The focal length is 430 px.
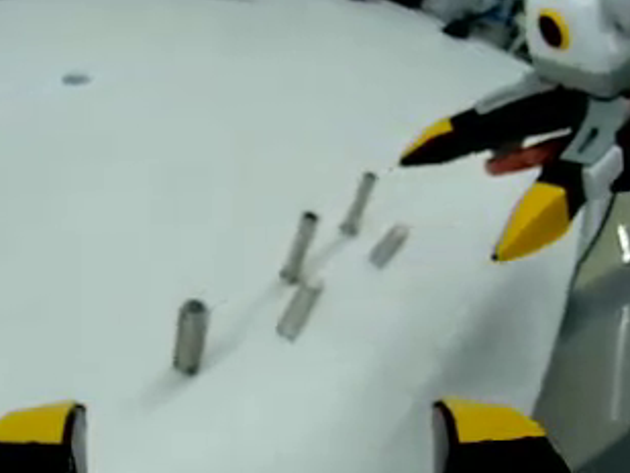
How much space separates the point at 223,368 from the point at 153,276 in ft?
0.27

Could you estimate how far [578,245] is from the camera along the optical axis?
490 millimetres

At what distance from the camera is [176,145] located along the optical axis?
1.335 feet

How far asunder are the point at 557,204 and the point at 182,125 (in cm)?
37.7

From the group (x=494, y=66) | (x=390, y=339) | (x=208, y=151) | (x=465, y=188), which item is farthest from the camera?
(x=494, y=66)

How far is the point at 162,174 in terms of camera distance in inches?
14.43

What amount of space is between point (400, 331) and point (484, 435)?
219 millimetres

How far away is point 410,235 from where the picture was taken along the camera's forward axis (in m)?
0.40

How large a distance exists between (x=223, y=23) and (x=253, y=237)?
632mm

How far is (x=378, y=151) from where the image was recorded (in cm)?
51.2

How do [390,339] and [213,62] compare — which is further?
[213,62]

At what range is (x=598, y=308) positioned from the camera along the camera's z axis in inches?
14.46

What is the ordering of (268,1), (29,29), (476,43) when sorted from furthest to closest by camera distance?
1. (476,43)
2. (268,1)
3. (29,29)

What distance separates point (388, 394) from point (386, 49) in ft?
2.82

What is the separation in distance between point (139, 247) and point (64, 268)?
58 mm

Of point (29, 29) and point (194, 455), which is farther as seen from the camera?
point (29, 29)

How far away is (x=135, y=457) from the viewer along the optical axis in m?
0.19

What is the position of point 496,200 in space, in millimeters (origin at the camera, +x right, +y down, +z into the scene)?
(228, -41, 506)

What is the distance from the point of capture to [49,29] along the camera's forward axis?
58.0cm

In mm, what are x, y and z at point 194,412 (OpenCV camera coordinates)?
(-64, 99, 220)

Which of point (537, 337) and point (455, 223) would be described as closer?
point (537, 337)

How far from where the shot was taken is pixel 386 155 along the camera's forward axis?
51.0cm

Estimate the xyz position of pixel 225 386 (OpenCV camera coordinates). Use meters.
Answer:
(-0.050, 0.088, 0.238)
